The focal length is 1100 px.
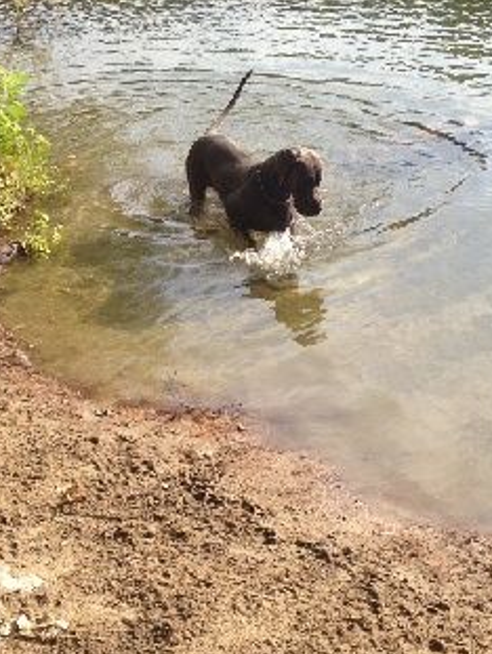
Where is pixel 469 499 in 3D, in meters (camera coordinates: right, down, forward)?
(1.23, 0.95, 6.04)

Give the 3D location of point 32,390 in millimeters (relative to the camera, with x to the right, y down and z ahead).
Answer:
(-1370, 406, 7074)

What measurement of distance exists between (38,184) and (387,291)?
3.85 m

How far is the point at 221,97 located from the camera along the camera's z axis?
14.0 m

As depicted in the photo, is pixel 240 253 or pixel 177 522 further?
pixel 240 253

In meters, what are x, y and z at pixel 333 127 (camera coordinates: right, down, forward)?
(1.00, -2.29, 12.74)

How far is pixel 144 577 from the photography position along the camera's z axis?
16.7 feet

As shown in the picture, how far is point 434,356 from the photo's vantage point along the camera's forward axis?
7685 millimetres

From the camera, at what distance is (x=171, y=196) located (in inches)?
435

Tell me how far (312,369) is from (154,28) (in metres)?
11.2

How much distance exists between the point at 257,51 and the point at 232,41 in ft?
2.57

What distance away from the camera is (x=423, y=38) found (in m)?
16.1

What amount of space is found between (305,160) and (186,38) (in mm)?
8298

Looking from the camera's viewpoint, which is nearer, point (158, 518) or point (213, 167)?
point (158, 518)

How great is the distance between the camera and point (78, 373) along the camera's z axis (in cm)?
760

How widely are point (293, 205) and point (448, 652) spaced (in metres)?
5.36

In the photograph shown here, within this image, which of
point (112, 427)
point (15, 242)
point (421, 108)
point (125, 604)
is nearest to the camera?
point (125, 604)

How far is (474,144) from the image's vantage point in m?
12.0

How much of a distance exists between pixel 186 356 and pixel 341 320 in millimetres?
1265

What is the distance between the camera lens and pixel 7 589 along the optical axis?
493 centimetres

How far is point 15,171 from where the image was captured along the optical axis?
1063 centimetres

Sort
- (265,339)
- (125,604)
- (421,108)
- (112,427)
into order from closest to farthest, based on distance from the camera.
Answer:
(125,604)
(112,427)
(265,339)
(421,108)
